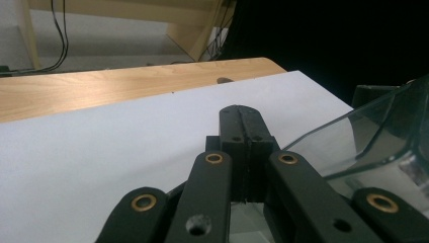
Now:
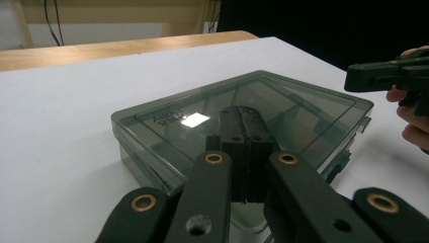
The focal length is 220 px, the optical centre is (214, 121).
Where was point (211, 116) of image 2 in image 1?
hidden
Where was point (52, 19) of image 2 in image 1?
[57, 8]
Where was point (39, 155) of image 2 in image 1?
out of view
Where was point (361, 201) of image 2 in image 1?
on the gripper
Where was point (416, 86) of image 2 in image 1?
out of view
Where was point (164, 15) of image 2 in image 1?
[173, 16]
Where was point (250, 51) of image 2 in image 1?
[280, 90]
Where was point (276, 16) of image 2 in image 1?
[290, 36]
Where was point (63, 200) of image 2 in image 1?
out of view
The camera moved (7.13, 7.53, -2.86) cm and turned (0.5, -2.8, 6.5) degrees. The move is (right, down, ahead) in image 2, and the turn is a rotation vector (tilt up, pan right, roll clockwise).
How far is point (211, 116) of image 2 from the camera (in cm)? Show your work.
In image 1: hidden, so can't triangulate
Estimated depth ≈ 20.3 cm
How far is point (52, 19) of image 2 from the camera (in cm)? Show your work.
In image 1: (57, 8)
Lens distortion: small
With the camera's turn undone = (57, 8) rotated by (-0.5, 2.8, -6.5) degrees = (62, 31)
Shift in y = 31 − 19 = 12 px
Pixels from centre = 31 − 121 = -90 px
Depth = (focal length × move down − pixels from centre × move ahead) ÷ shift = (220 × 7.53 − (-90) × (-2.86)) ÷ 12 = (1656.6 − 257.4) ÷ 12 = 1399.2 ÷ 12 = 116.6 cm
